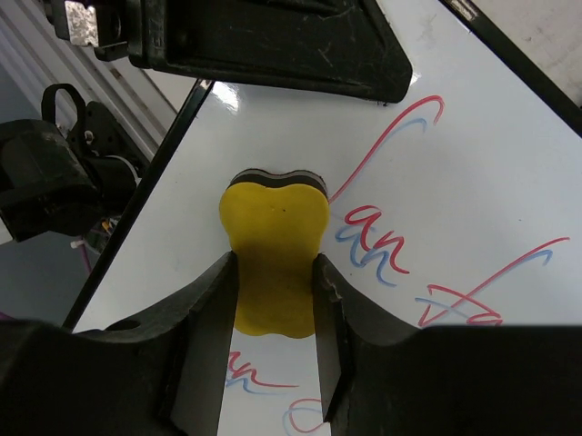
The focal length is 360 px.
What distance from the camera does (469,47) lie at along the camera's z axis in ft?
0.377

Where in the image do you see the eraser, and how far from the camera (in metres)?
[274,219], 0.130 metres

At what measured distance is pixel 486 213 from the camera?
14.1 centimetres

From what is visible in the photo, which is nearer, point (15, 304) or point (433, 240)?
point (433, 240)

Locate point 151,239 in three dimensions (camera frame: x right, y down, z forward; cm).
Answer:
(-6.2, 0.7, 15.8)

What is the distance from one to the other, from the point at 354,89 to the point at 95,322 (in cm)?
16.7

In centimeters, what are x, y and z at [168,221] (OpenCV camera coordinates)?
(-5.3, -0.1, 15.3)

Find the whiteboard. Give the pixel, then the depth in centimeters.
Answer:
(482,163), 13.2 centimeters

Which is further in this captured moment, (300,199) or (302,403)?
(302,403)

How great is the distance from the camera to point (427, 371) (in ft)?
0.117

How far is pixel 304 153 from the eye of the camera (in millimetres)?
137

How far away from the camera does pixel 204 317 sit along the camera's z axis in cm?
9.0

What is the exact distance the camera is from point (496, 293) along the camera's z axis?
0.160m

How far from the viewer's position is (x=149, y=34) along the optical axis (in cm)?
9.2

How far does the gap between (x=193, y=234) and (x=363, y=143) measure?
0.268 feet

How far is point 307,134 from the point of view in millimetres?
134

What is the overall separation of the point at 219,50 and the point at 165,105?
290 millimetres

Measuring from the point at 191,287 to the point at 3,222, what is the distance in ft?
0.729

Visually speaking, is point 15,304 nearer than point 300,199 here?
No
